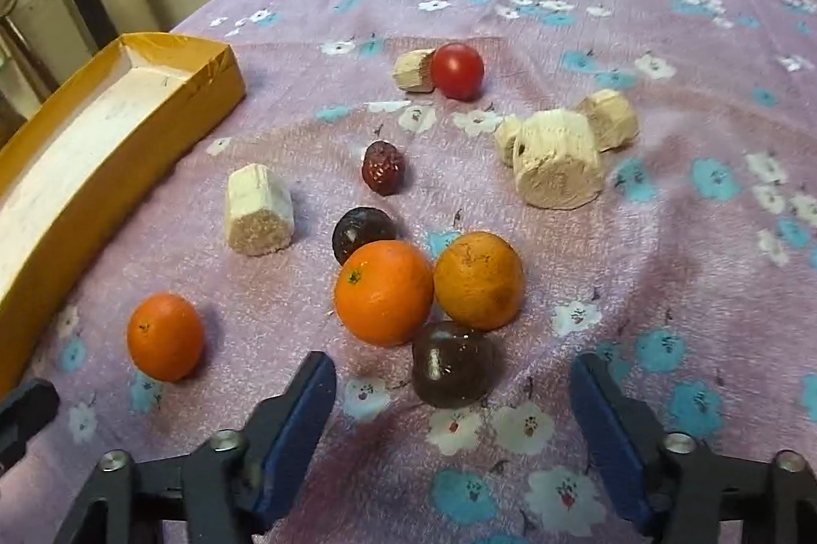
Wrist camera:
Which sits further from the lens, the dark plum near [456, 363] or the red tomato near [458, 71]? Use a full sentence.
Comparing how far the red tomato near [458, 71] and the dark plum near [456, 363] are from the camera, the farther is the red tomato.

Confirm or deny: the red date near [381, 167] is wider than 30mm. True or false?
False

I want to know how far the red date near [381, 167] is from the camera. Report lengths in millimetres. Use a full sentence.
The red date near [381, 167] is at a depth of 172mm.

